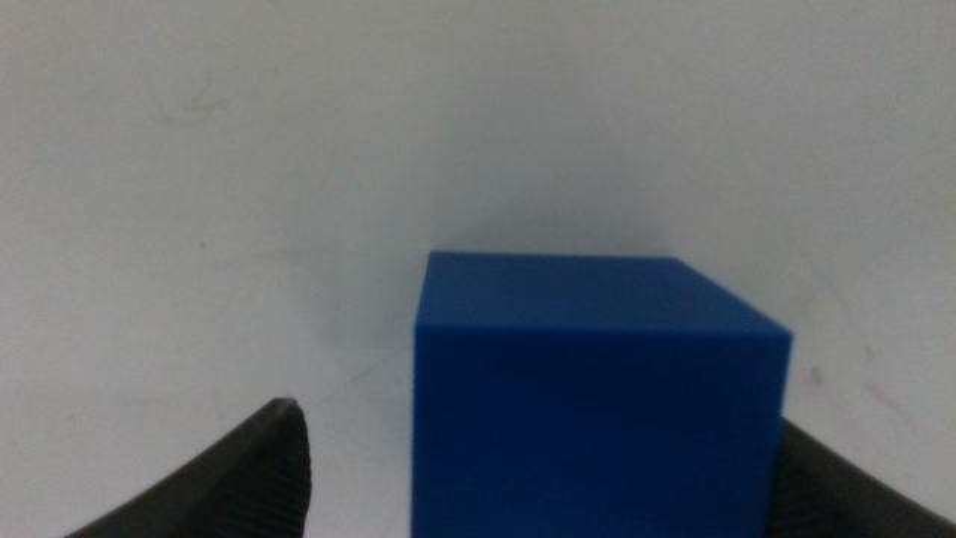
What's the spacing between the jaw tips and the small solid deep-blue cube at (602, 368)?
[A] 1.2 inches
[B] 0.6 inches
[A] 1.2 inches
